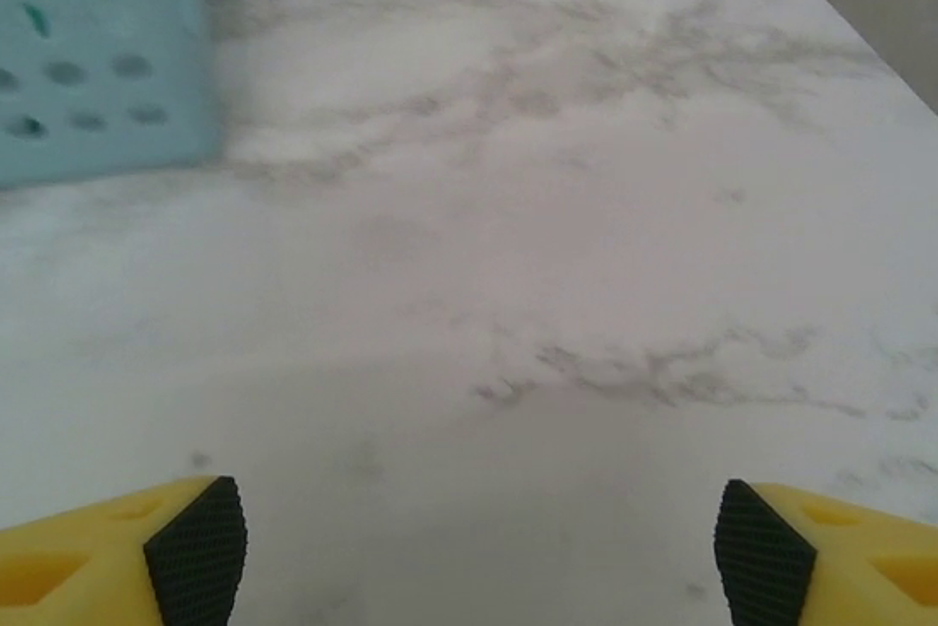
The blue basket at 50,28 lies roughly 5.4 inches from the fingertips.
